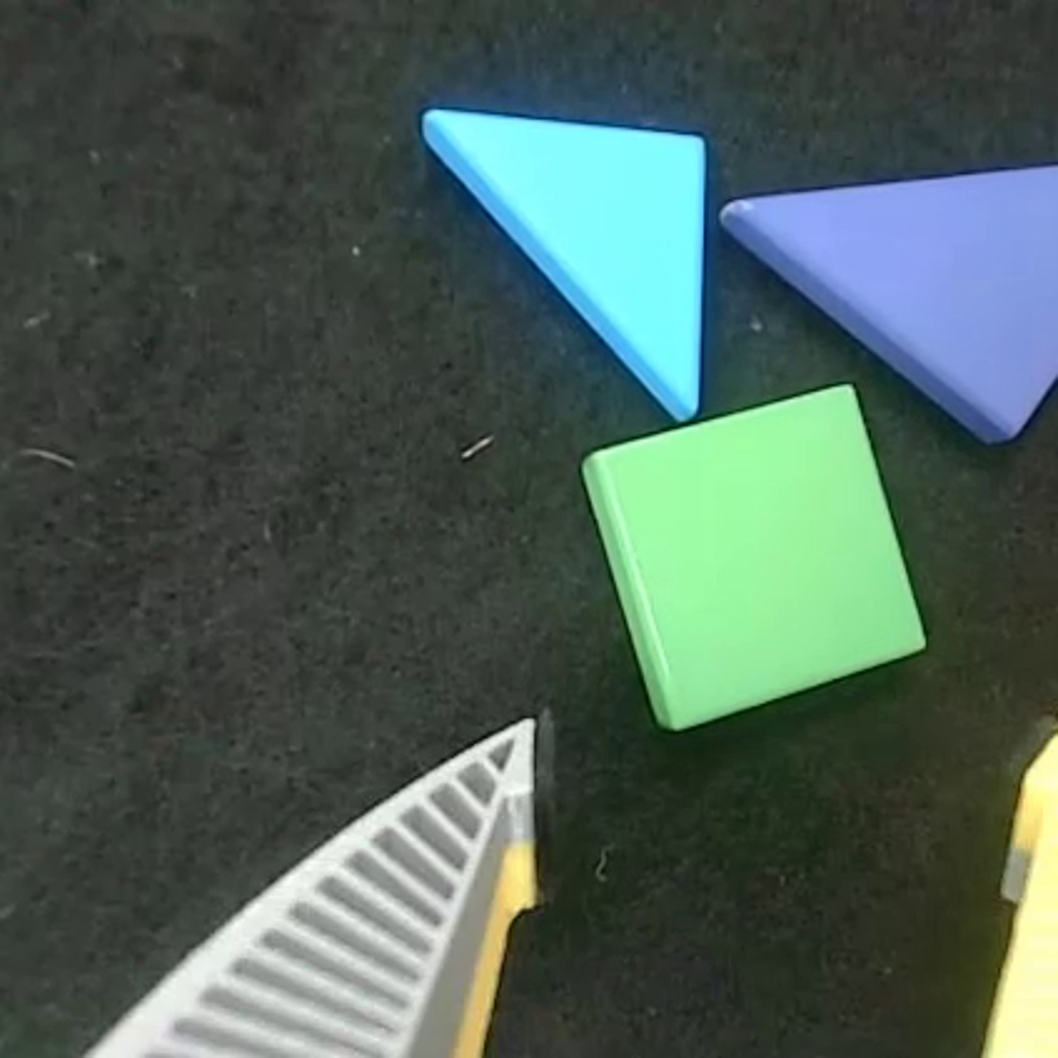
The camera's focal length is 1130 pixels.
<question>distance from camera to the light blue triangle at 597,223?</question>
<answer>That's 5.4 inches.</answer>
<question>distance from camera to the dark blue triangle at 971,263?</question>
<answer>That's 5.7 inches.</answer>
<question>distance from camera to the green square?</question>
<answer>That's 5.5 inches.</answer>
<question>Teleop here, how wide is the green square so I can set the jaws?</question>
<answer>Close to 1.4 inches.</answer>
